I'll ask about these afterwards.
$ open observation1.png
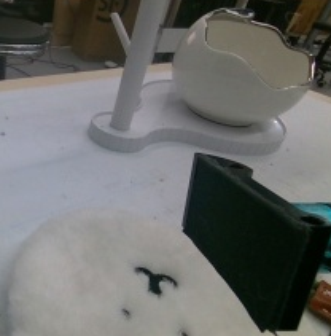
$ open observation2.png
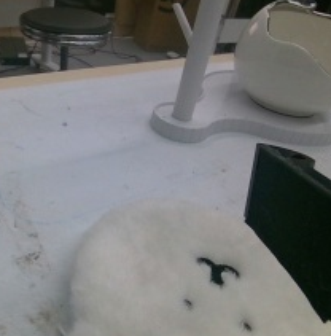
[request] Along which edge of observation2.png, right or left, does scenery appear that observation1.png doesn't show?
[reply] Left
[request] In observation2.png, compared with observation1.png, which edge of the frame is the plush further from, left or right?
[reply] Left
